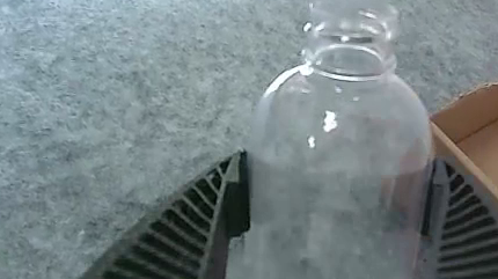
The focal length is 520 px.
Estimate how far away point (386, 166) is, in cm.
11.5
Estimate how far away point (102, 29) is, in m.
0.28
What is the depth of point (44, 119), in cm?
23.7
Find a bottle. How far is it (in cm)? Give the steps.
Position in the image: (338, 149)
Opposite edges: (249, 169), (428, 176)
Size in the image = √((428 − 249)² + (176 − 169)²) = 179 px
True size ≈ 4.1 cm
Depth = focal length × true size ÷ size in the image = 520 × 4.1 ÷ 179 = 11.9 cm
